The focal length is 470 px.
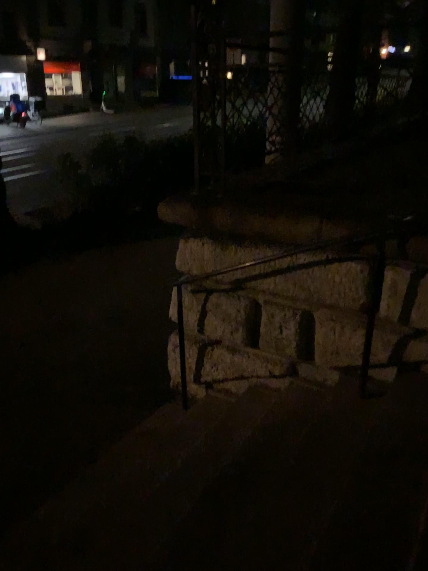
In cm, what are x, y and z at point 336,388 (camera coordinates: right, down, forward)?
(79, 69, 302)

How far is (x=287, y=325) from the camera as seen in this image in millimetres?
3184

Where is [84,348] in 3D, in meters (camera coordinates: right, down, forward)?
(-1.21, 0.65, 4.46)

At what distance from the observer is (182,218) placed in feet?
10.8

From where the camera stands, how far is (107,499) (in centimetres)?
268

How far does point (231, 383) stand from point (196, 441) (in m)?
0.68

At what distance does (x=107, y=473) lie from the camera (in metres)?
2.98

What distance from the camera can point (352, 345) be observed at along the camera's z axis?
9.80ft

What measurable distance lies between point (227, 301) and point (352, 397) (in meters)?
1.05

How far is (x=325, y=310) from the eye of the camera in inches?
118

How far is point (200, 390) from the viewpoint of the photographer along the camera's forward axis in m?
3.76

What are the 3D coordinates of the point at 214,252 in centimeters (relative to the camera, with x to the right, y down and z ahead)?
(1, -19, 332)

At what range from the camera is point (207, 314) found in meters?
3.49

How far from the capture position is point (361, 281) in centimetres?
282
